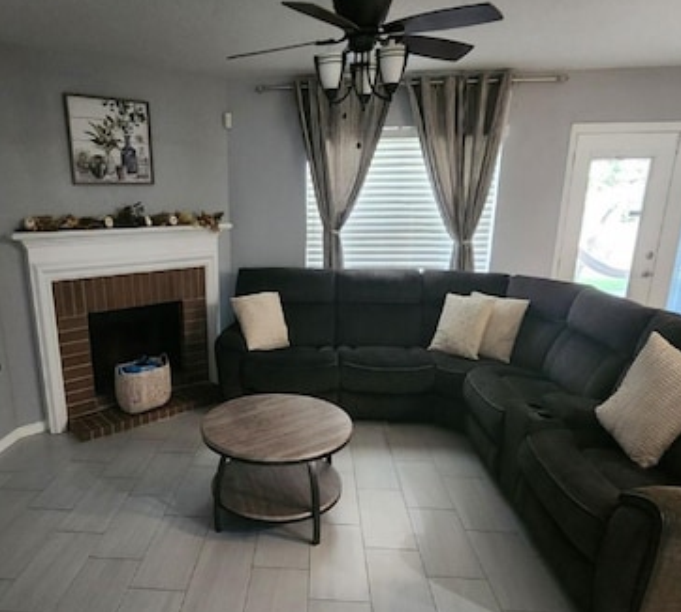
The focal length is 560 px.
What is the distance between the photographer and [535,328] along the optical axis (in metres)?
4.09

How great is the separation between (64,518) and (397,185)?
360 cm

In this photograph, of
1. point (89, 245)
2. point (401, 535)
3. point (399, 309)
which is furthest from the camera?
point (399, 309)

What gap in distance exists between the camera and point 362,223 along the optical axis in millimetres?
4940

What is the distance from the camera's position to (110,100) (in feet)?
12.6

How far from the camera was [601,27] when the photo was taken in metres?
3.64

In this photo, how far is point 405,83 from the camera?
4.73 meters

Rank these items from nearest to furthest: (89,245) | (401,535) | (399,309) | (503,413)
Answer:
(401,535) → (503,413) → (89,245) → (399,309)

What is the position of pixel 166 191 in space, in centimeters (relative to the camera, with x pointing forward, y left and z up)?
(423, 133, 84)

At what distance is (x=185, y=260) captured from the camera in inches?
170

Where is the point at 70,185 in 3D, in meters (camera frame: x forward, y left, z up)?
(3.67, 1.81, 0.78)

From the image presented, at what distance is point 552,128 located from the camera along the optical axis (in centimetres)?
480

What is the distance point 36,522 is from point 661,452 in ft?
9.55

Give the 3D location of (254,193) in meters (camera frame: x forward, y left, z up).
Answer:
(4.81, 0.75, 0.91)

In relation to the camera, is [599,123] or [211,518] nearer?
[211,518]

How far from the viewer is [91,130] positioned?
3743 mm

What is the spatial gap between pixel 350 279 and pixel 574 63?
212 cm

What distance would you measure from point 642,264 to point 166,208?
3775mm

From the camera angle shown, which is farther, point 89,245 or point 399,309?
point 399,309

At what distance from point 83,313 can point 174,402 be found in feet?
3.03

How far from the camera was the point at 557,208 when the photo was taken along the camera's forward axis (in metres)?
4.88

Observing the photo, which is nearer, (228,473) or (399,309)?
(228,473)

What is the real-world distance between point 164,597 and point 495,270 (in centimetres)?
383
